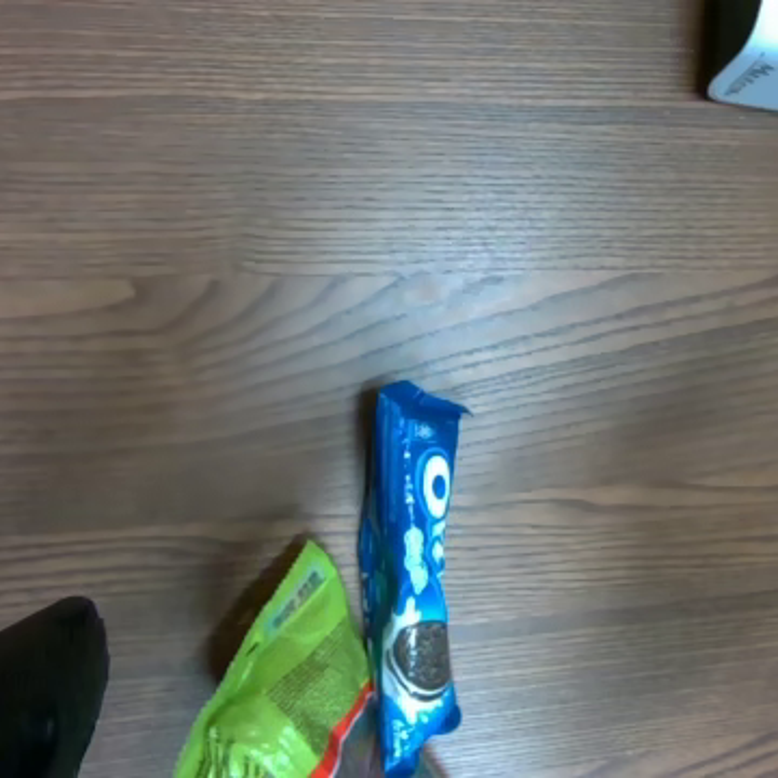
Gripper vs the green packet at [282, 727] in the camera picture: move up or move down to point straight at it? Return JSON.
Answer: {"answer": "down"}
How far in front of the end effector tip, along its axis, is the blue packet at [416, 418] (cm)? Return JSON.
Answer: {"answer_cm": 22.7}
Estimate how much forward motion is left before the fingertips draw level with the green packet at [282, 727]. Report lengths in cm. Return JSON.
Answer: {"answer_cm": 13.5}
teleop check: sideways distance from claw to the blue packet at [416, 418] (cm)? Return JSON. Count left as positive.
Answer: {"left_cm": 2.4}
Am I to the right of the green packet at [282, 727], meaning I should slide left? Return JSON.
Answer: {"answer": true}
